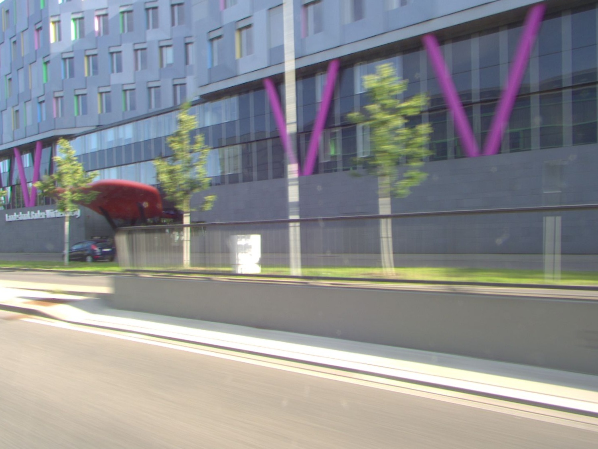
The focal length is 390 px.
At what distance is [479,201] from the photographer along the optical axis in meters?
20.8

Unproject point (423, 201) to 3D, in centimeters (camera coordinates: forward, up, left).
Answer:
(2216, 119, -692)

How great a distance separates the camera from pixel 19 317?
7.61 metres

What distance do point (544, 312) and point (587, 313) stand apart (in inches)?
15.3

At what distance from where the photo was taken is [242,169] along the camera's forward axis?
29.7 metres

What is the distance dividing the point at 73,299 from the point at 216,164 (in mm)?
25589

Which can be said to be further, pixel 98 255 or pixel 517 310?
pixel 98 255

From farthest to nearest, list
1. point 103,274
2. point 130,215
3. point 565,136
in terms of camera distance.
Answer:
point 130,215, point 565,136, point 103,274

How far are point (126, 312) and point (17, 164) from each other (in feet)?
167

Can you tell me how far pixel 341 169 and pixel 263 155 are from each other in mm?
6330

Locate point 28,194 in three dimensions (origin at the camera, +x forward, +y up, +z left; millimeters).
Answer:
(43978, 3198, 30763)

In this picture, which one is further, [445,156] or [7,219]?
[7,219]

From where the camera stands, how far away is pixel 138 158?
35.5 meters

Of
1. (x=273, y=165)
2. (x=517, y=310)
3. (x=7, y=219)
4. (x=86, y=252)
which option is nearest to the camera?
(x=517, y=310)

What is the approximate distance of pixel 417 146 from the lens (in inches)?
516

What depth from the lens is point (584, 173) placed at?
18644 millimetres

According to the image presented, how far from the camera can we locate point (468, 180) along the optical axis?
21072 mm

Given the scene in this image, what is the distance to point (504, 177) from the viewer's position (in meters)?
20.3

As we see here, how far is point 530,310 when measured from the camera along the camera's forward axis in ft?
14.9

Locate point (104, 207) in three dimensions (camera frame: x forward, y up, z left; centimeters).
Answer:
(3504, 146, 1752)

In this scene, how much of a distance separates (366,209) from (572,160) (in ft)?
33.6

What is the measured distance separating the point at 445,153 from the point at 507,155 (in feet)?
11.3

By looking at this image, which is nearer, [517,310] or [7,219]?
[517,310]
